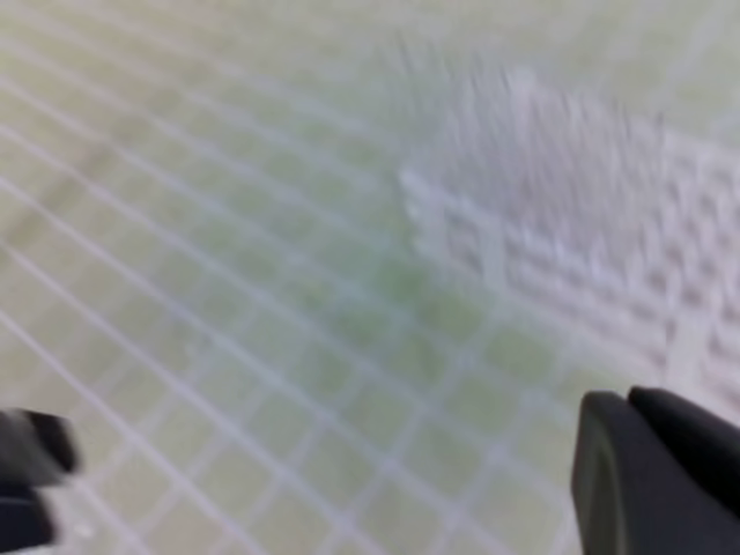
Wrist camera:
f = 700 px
Question: What's the camera's distance to the spot at pixel column 90, row 509 (centimetres)? Answer in a sentence.
Answer: The depth is 41.2 cm.

Question: the spot at pixel column 242, row 308 or the spot at pixel column 592, row 146 nearer to camera
Answer in a sentence.
Answer: The closer one is the spot at pixel column 592, row 146.

Question: I need to know if the spot at pixel column 355, row 20 is closer than 100 cm to the camera. (yes/no)
Answer: Yes

